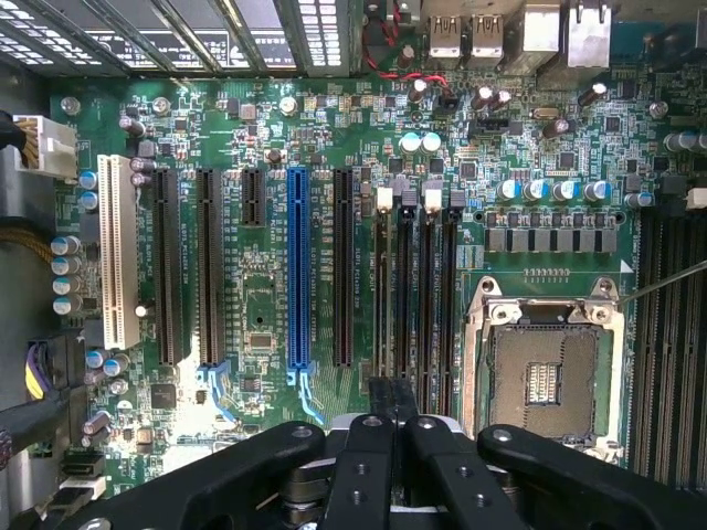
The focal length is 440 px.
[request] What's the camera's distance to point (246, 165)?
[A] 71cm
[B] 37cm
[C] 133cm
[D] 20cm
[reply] D
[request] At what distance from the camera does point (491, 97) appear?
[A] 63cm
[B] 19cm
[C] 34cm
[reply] B
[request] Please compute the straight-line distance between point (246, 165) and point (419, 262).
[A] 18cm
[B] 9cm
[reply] B
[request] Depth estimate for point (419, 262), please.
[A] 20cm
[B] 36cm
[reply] A
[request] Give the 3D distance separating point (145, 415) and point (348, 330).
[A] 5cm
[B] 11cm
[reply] B
